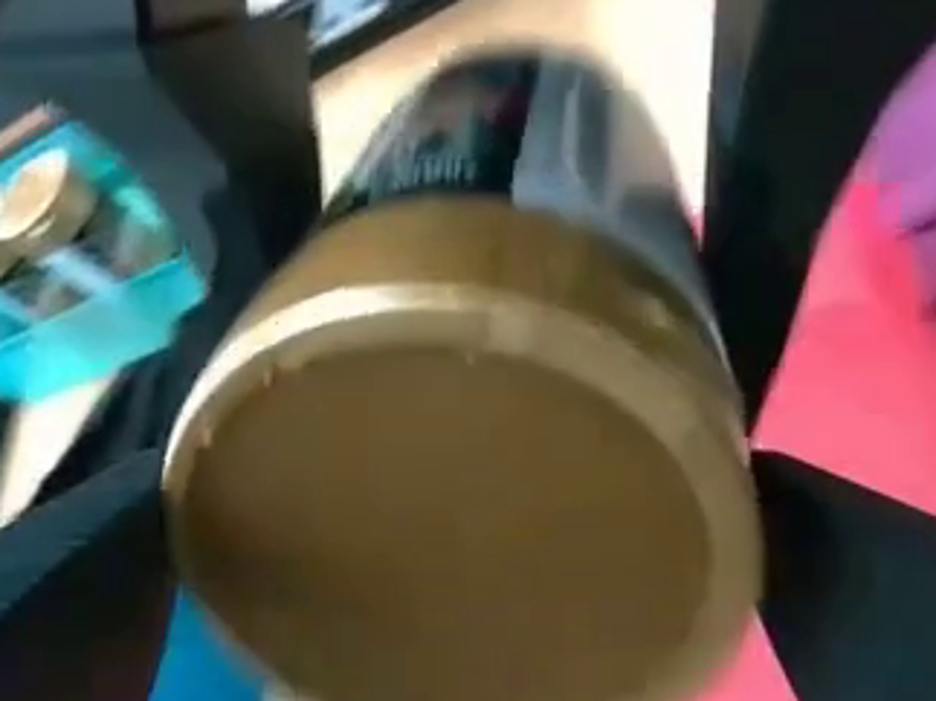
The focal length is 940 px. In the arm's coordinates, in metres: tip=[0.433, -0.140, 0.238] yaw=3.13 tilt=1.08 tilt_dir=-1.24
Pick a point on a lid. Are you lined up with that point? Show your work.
Lid: pixel (453, 493)
Going straight down, the gripper lands at: (461, 504)
Gap right in the picture: about 0.010 m
Gap up in the picture: about -0.010 m
Picture right, in the arm's axes = (cos(yaw), sin(yaw)) = (cos(3.13), sin(3.13)) = (-1.000, 0.012)
Picture up, in the arm's axes = (-sin(yaw), cos(yaw)) = (-0.012, -1.000)
Move = gap right * picture right + gap up * picture up = 0.010 * (-1.000, 0.012) + (-0.010) * (-0.012, -1.000) = (-0.010, 0.010) m
New position = tip + move = (0.433, -0.140) + (-0.010, 0.010) = (0.423, -0.130) m
Length of the move = sqrt((-0.010)^2 + 0.010^2) = 0.014 m
Lined up (within 0.02 m)? 0.014 < 0.02, so yes
